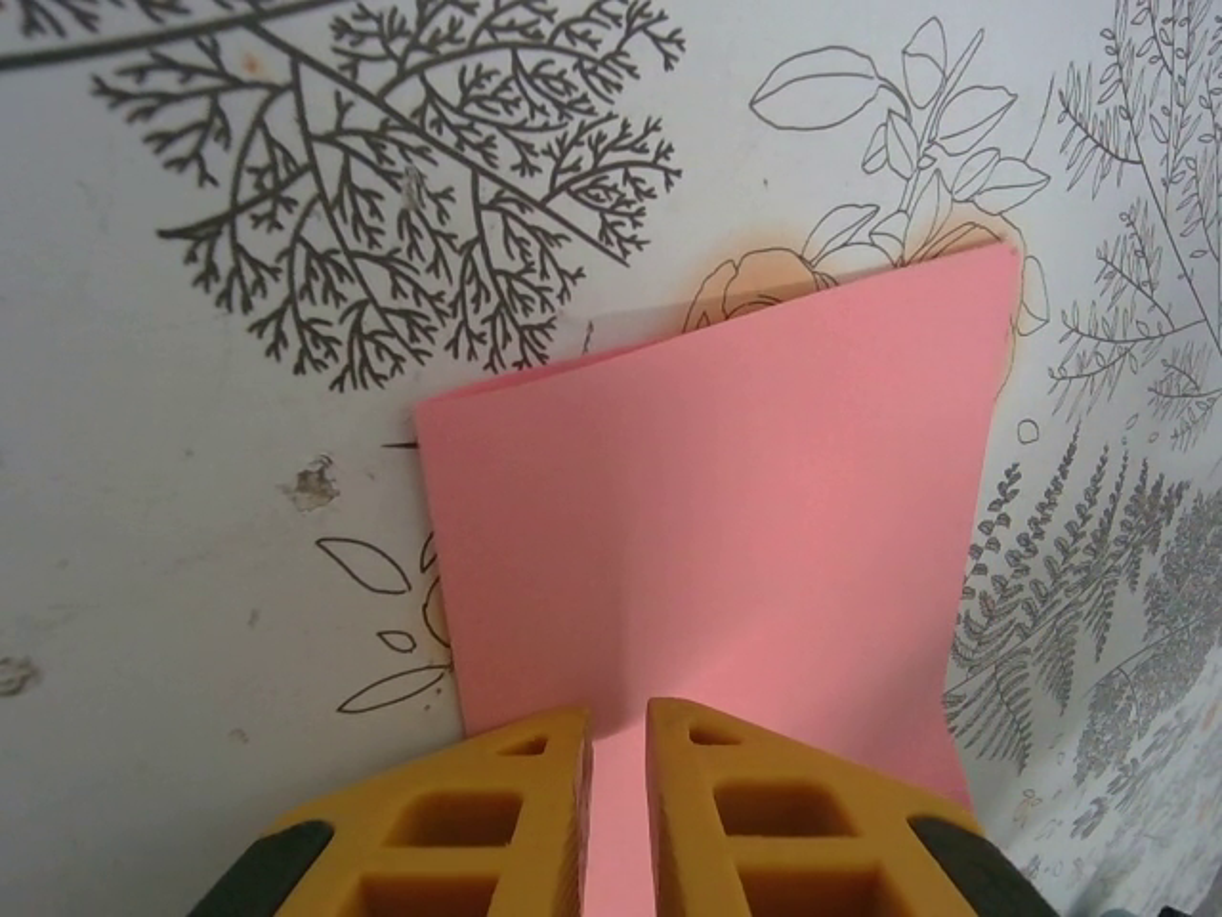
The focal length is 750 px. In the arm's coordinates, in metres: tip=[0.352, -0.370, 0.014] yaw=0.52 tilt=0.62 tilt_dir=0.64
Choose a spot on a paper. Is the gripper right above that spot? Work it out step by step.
Paper: pixel (764, 497)
Spot straight below the gripper: (609, 730)
Offset right in the picture ≈ 0.024 m
Offset up in the picture ≈ 0.026 m
Picture right, in the arm's axes = (cos(yaw), sin(yaw)) = (cos(0.52), sin(0.52)) = (0.868, 0.497)
Picture up, in the arm's axes = (-sin(yaw), cos(yaw)) = (-0.497, 0.868)
Move = offset right · picture right + offset up · picture up = 0.024 · (0.868, 0.497) + 0.026 · (-0.497, 0.868) = (0.008, 0.034) m
Goal = tip + move = (0.352, -0.370) + (0.008, 0.034) = (0.360, -0.336) m
Length of the move = √(0.008² + 0.034²) = 0.035 m
Lined up (within 0.02 m)? 0.035 ≥ 0.02, so no
